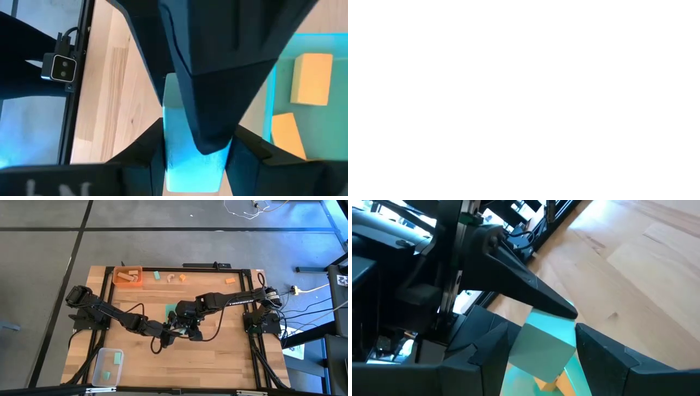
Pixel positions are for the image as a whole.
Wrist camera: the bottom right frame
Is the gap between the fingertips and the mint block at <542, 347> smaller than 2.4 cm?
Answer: yes
